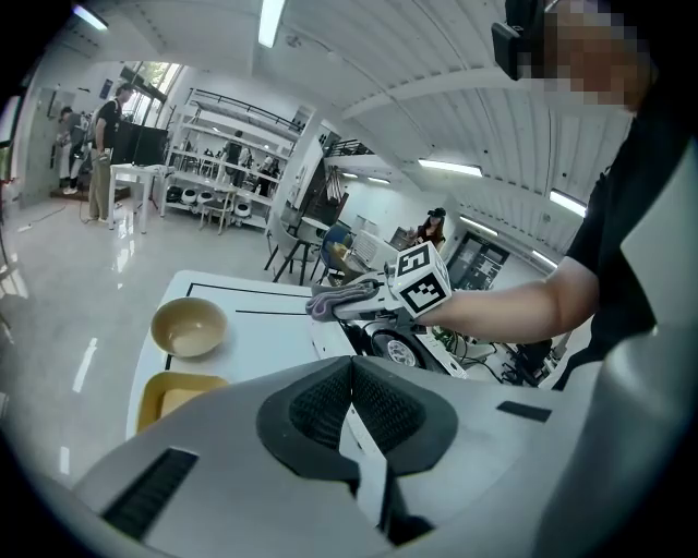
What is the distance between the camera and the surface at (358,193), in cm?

615.4 centimeters

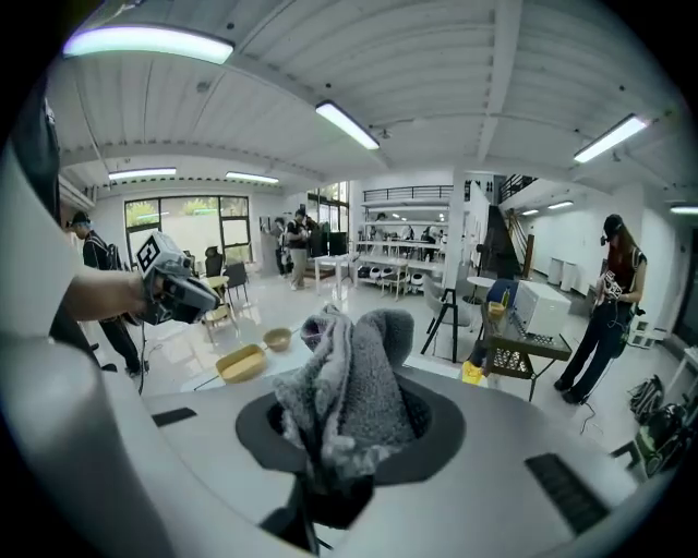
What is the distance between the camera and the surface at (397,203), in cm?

333.8 centimeters

